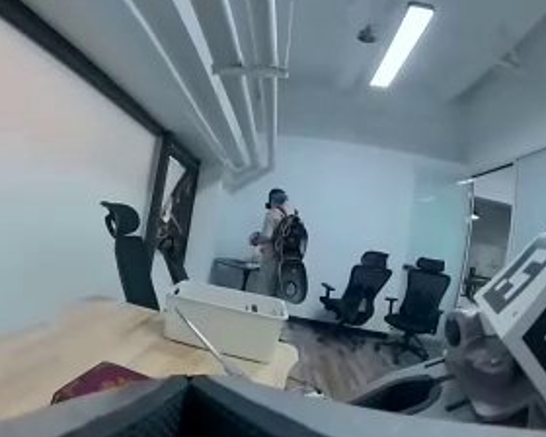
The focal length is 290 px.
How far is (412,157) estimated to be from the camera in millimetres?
4191

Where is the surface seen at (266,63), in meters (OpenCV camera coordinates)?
(-0.005, -0.852, 1.558)

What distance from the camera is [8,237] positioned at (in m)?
0.835

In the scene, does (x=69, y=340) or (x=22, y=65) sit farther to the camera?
(x=22, y=65)

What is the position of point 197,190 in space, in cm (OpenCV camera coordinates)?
(-82.1, -32.4, 320.7)

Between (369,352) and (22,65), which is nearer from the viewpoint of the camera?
(22,65)

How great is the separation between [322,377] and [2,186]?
8.824 ft

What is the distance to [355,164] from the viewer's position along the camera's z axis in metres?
4.138

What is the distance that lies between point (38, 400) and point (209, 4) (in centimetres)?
146.4

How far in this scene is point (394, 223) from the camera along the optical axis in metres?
4.067

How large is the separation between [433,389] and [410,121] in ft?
15.513

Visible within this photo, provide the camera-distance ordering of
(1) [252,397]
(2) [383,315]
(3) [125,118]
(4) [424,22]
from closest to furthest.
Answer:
(1) [252,397] < (3) [125,118] < (4) [424,22] < (2) [383,315]

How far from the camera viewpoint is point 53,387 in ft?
1.299

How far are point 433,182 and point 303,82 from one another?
2.276m

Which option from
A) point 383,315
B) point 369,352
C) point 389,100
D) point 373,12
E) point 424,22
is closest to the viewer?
point 424,22

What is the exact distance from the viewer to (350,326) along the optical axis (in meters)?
3.812

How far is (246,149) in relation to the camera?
3.308 m

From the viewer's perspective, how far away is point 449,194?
414.9 cm

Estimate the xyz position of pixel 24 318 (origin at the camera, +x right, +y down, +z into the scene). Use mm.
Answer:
(-1049, 445, 928)

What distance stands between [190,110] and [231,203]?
2.089 m

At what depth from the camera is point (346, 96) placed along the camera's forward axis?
4227 mm

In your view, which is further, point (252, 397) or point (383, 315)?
point (383, 315)

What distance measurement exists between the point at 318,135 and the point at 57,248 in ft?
12.068
